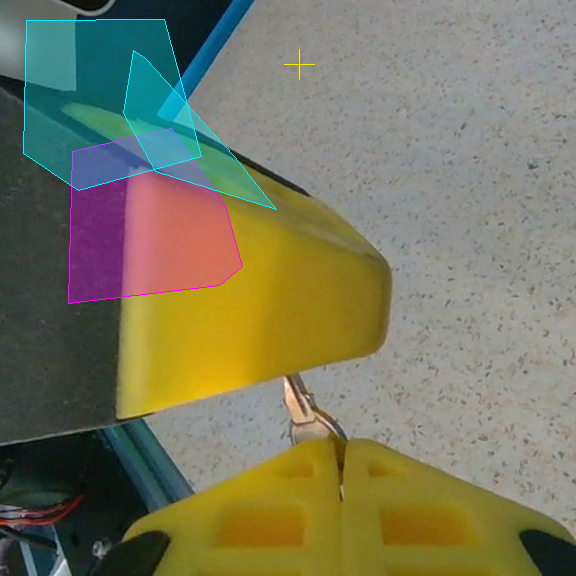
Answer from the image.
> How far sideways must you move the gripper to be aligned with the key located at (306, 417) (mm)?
Left by 6mm
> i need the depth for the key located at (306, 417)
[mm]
~96mm
